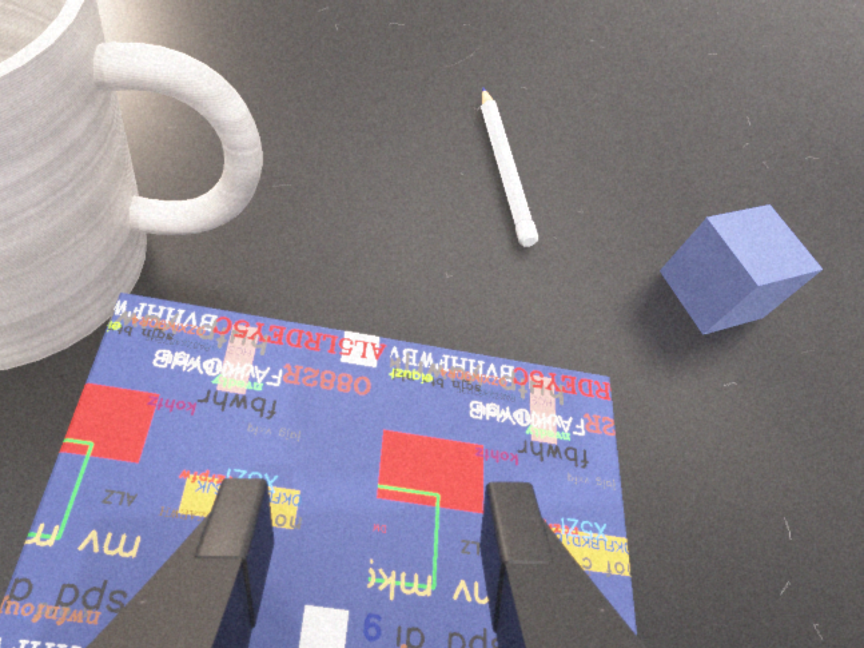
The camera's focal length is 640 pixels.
Prompt: Verify: TCP axis passes within 4 centimeters of the mug near (36, 177).
[A] No
[B] Yes
Response: A

Prompt: Verify: TCP axis passes within 2.3 centimeters of the pencil near (509, 173).
[A] No
[B] Yes
Response: A

Prompt: Verify: TCP axis passes within 2.4 centimeters of the box near (335, 470).
[A] Yes
[B] No
Response: A

Prompt: Verify: TCP axis passes within 3.8 centimeters of point (271, 388).
[A] Yes
[B] No
Response: A

Prompt: The gripper needs to line up with point (192, 445); what side-to-side move does that take?
[A] left 4 centimeters
[B] right 4 centimeters
Response: A

Prompt: What's the approach distance from the fingertips to the mug near (36, 177)?
[A] 5 centimeters
[B] 3 centimeters
Response: A

Prompt: How far does the block near (739, 267) sit to either side of the jaws?
[A] left 12 centimeters
[B] right 12 centimeters
Response: B

